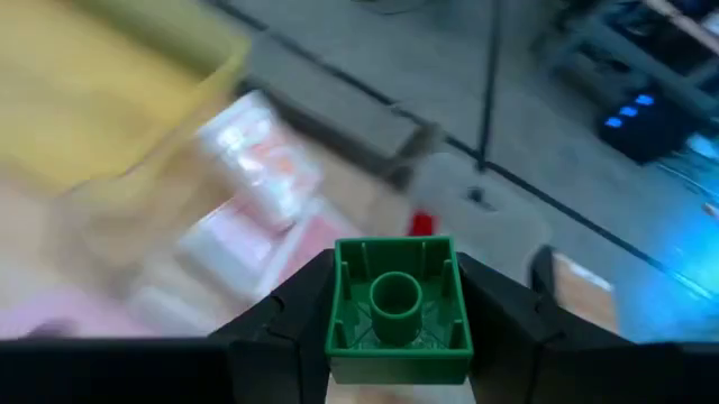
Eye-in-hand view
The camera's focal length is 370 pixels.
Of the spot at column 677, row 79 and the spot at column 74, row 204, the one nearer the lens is the spot at column 74, row 204.
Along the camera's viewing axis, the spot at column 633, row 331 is 1.80 m out.
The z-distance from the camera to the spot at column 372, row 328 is 0.09 m.
